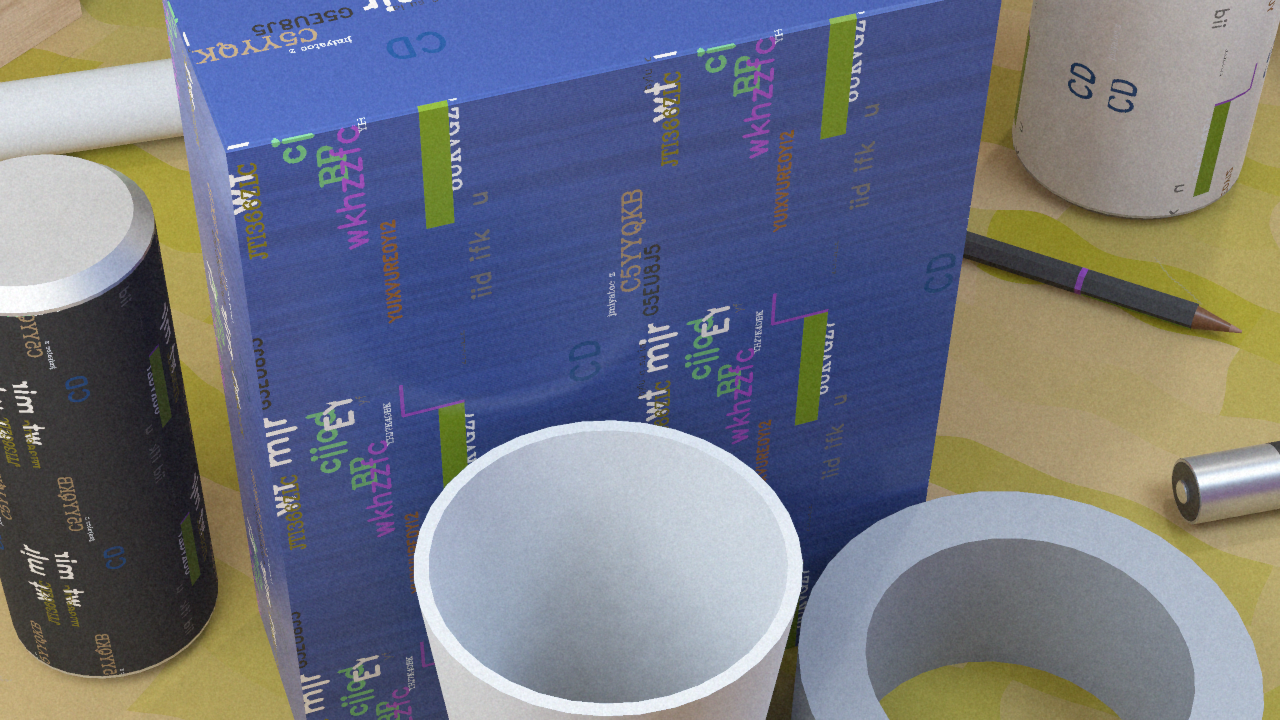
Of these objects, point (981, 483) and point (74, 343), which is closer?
point (74, 343)

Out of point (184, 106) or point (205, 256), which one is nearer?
point (184, 106)

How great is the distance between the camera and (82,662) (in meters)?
0.572

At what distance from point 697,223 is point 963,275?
0.780 ft

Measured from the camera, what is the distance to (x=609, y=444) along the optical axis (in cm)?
49.7

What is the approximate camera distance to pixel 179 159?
28.78 inches

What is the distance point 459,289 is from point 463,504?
0.050 meters

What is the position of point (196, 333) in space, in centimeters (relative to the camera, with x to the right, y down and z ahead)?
(-13.1, -0.8, 67.3)

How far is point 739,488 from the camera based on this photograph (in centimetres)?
48.7

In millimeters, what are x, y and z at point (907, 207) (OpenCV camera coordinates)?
(58, -33, 495)

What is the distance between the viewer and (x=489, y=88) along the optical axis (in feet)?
1.423

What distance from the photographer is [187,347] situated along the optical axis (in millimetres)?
669

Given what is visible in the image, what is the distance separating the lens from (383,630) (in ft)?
1.729

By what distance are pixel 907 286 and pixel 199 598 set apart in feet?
0.658

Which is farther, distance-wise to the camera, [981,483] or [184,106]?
[981,483]

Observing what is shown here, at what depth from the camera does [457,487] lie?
18.96 inches

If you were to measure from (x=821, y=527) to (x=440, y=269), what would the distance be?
5.73 inches
